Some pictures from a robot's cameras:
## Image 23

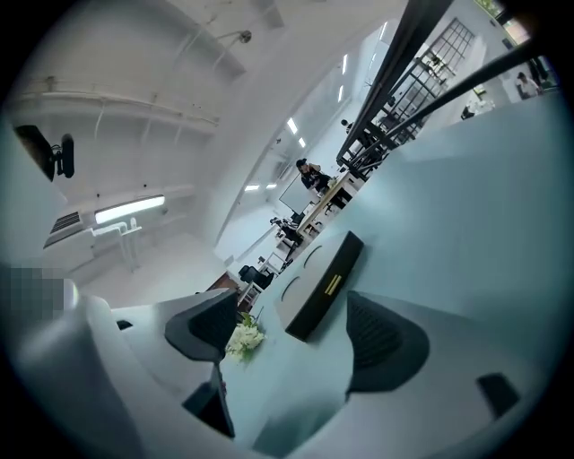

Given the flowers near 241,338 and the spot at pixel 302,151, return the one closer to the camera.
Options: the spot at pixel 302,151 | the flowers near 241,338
the flowers near 241,338
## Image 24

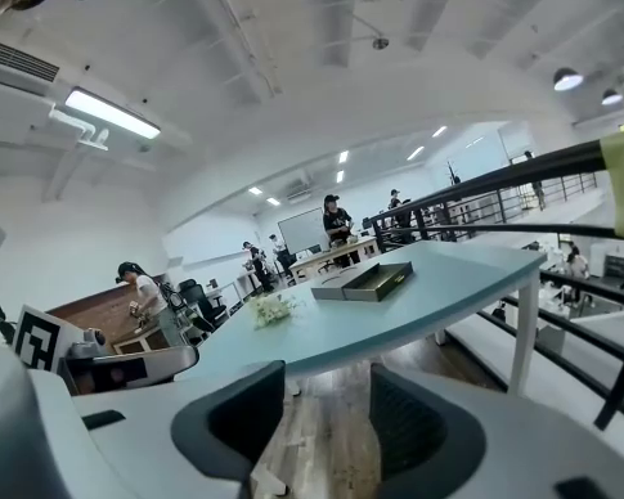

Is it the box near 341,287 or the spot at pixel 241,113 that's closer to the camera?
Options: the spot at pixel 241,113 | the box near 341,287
the box near 341,287
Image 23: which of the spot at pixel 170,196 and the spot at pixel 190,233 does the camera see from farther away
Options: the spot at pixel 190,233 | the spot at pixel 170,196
the spot at pixel 190,233
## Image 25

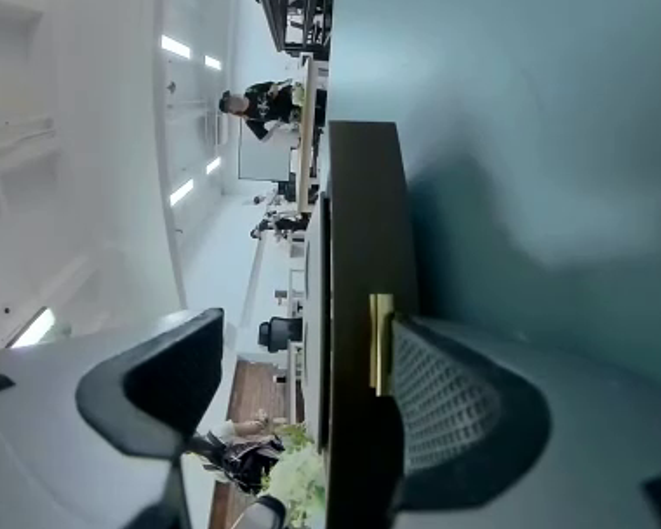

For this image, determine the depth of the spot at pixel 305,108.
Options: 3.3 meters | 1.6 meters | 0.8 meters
1.6 meters
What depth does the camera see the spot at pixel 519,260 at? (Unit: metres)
0.1 meters
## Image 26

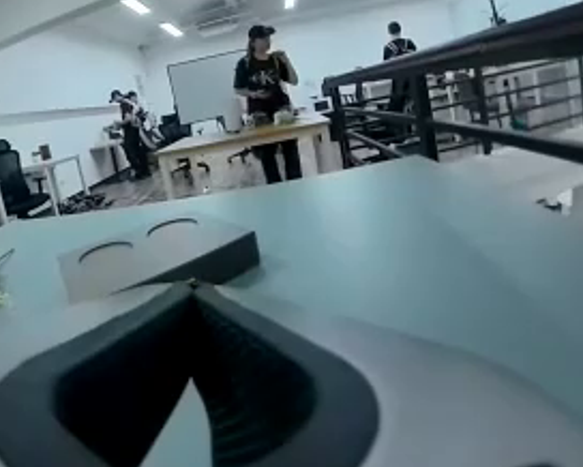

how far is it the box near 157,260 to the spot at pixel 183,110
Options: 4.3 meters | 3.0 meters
4.3 meters
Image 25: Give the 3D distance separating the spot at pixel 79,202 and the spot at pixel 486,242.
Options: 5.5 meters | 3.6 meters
3.6 meters
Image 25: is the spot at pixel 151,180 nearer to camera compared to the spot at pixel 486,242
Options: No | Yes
No
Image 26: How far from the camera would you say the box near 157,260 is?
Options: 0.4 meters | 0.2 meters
0.4 meters
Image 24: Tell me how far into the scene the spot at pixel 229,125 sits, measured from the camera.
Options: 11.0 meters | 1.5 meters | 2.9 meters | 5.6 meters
2.9 meters
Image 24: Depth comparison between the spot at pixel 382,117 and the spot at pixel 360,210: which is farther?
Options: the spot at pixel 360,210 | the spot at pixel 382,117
the spot at pixel 360,210
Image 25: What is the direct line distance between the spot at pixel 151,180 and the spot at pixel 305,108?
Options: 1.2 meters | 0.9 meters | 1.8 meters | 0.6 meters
1.8 meters
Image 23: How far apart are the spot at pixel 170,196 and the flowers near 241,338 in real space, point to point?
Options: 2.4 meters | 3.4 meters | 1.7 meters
3.4 meters
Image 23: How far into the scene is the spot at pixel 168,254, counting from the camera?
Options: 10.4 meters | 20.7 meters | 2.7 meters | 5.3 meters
2.7 meters
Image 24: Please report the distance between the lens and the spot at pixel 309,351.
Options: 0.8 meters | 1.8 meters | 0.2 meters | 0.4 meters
0.4 meters
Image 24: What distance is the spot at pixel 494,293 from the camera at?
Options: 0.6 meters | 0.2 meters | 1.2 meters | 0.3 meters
0.3 meters
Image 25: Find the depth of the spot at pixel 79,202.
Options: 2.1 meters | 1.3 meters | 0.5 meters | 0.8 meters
2.1 meters
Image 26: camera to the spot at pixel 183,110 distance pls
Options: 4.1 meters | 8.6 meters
4.1 meters
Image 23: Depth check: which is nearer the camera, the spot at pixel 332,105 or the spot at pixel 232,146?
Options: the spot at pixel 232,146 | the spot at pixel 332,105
the spot at pixel 232,146
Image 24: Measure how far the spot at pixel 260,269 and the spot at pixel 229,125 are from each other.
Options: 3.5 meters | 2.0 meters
3.5 meters
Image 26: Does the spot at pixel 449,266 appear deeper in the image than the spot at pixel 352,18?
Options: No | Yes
No
